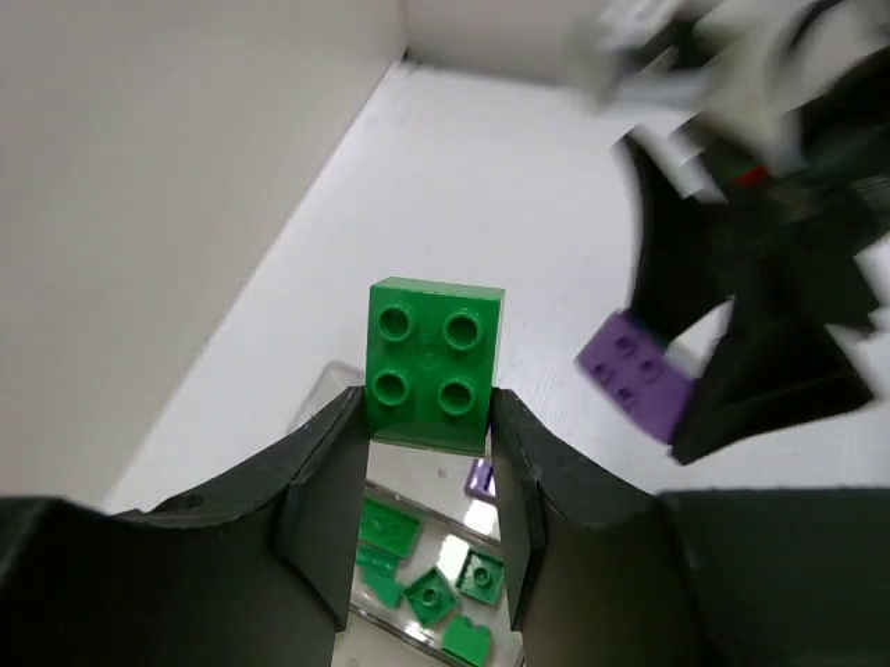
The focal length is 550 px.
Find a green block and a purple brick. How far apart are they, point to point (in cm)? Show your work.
Green block: pixel (434, 332), depth ≈ 12.9 cm
Purple brick: pixel (622, 360), depth ≈ 24.3 cm
Difference across the image ≈ 8.2 cm
Depth difference = 24.3 − 12.9 = 11.4 cm
Distance = √(difference across the image² + depth difference²) = √(8.2² + 11.4²) = 14.0 cm
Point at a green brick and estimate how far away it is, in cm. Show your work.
Pixel: (480, 580)
Edges: (474, 597), (491, 556)
Apparent span = √((491 − 474)² + (597 − 556)²) = 44 px
True span ≈ 3.1 cm
Distance from the camera = focal length × true span ÷ apparent span = 550 × 3.1 ÷ 44 = 38.8 cm
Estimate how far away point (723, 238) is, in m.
0.174
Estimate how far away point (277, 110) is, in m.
0.545
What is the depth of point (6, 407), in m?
0.377
